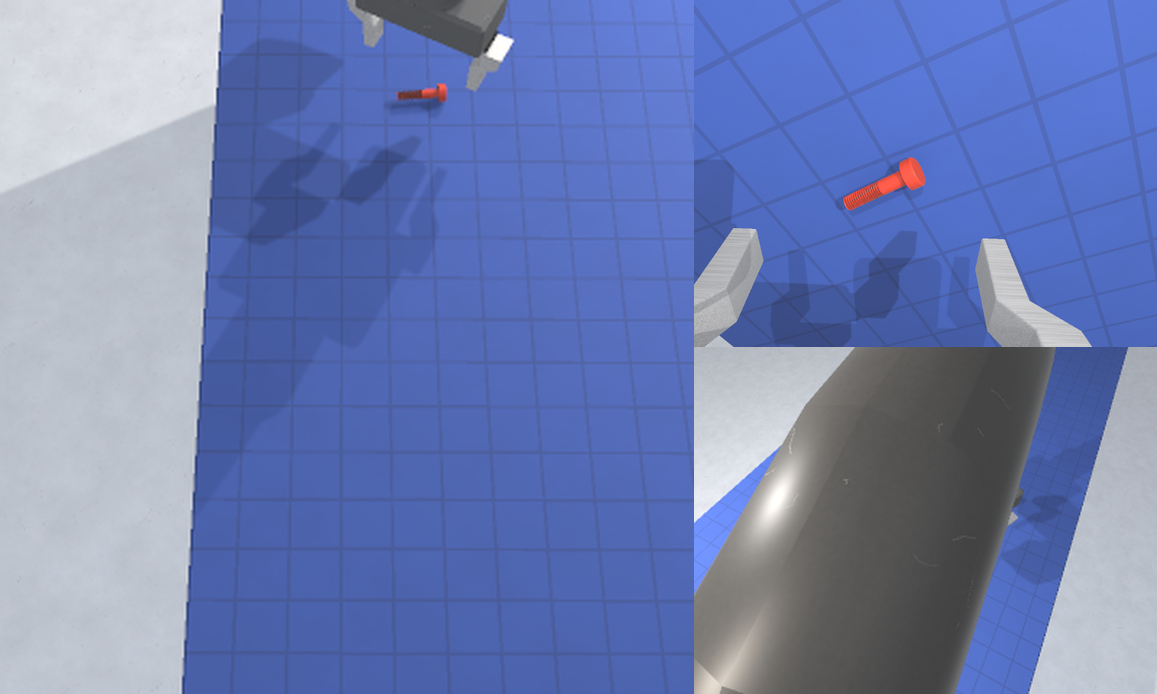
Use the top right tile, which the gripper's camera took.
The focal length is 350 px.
Query: what move, relative to the hand itself, reaches the bolt at (889,183)
Use millimetres. Answer in JSON. Count left and down and forward as positive.
Result: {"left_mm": -6, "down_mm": -2, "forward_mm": 39}
